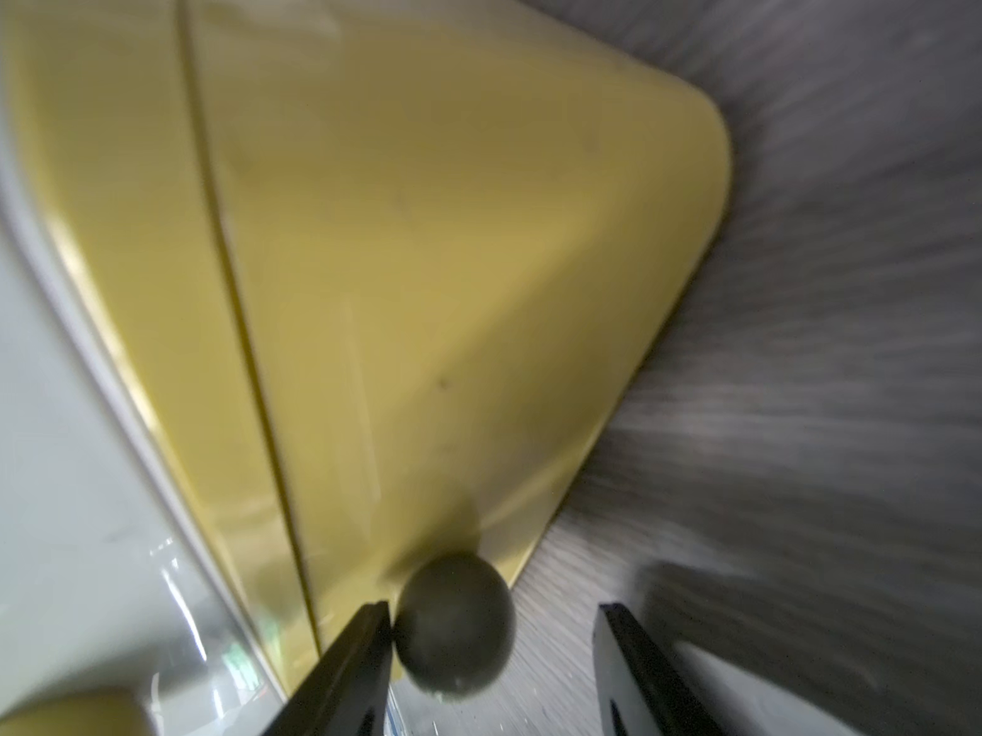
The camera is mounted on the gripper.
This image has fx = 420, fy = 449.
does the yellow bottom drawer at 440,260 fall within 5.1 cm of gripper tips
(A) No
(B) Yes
A
